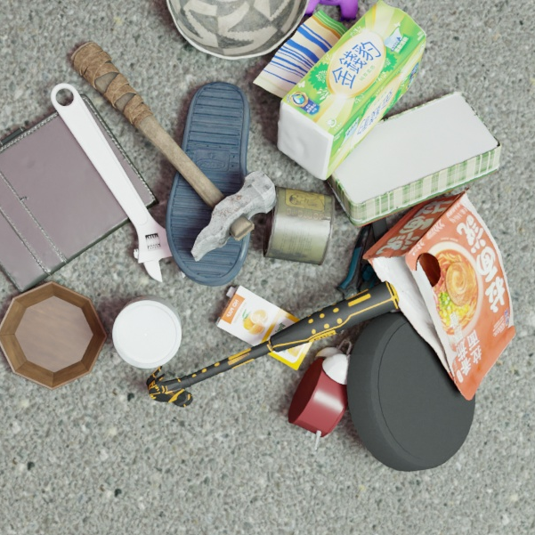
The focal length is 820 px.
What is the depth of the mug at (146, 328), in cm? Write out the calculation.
Opposite edges: (146, 296), (146, 369)
Actual span ~ 8.8 cm
Span in pixels = 369 - 296 = 73 px
Distance = focal length * actual span / span in pixels = 820 * 8.8 / 73 = 98.8 cm
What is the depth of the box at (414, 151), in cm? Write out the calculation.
Opposite edges: (333, 192), (489, 131)
Actual span ~ 21.0 cm
Span in pixels = sqrt((489 - 333)**2 + (192 - 131)**2) = 168 px
Distance = focal length * actual span / span in pixels = 820 * 21.0 / 168 = 102.5 cm
